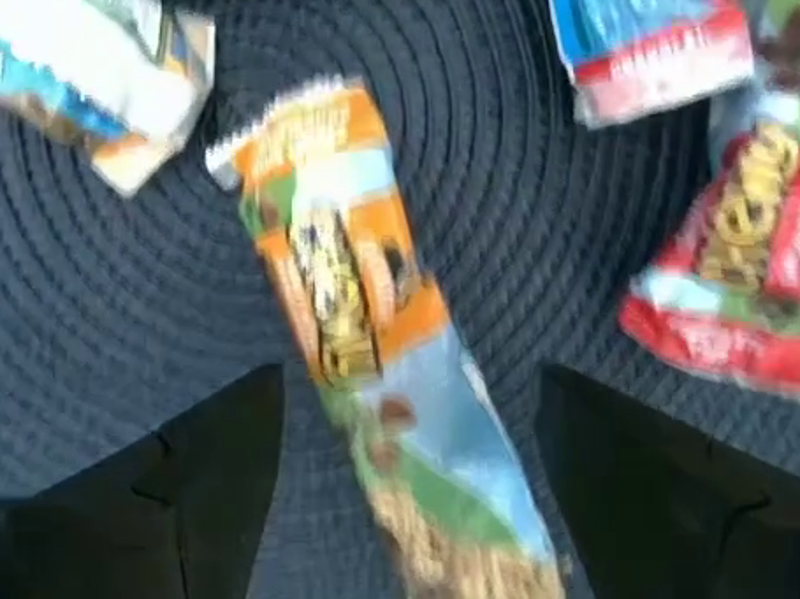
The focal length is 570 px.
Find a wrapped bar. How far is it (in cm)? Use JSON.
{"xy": [370, 348], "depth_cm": 10.3}
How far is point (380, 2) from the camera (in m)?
0.122
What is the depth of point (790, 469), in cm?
13.8
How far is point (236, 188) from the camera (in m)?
0.125
